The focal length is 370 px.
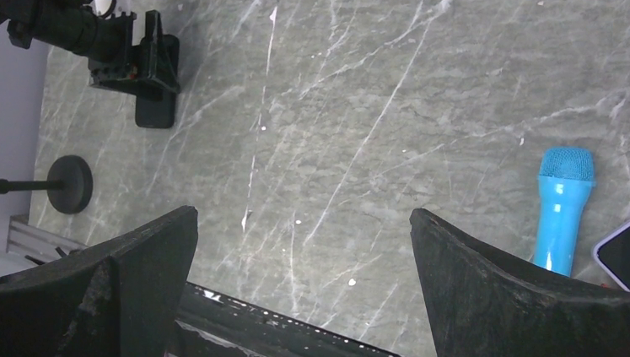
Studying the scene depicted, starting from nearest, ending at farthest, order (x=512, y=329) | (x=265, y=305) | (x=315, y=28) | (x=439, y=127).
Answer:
(x=512, y=329) < (x=439, y=127) < (x=315, y=28) < (x=265, y=305)

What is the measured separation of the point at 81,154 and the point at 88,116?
0.07 meters

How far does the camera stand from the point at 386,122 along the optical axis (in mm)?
459

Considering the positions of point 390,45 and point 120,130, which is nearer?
point 390,45

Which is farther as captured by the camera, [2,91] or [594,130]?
[2,91]

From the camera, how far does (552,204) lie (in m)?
0.36

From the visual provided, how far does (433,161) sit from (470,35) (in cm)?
15.3

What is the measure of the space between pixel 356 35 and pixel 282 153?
7.33 inches

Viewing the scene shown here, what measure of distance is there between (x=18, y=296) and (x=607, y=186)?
0.47 metres

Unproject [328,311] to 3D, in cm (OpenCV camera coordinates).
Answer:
(1.8, 17.6, 49.1)

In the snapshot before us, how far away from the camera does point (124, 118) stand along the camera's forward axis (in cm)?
63.0

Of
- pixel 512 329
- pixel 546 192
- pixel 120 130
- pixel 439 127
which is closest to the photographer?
pixel 512 329

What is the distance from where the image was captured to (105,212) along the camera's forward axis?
0.65m

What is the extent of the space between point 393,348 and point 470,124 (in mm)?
288

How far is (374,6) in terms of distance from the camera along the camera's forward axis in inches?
18.24

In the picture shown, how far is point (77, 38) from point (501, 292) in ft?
1.76

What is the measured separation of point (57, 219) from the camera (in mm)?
699

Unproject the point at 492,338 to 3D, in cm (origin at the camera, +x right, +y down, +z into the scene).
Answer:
(3.9, 3.5, 8.1)

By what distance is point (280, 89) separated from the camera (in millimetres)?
516

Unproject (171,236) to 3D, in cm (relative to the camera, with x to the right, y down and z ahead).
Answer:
(-4.8, 1.9, 12.3)

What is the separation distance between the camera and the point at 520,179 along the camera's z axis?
0.40 meters

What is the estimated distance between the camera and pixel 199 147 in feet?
1.87

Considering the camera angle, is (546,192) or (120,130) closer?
(546,192)
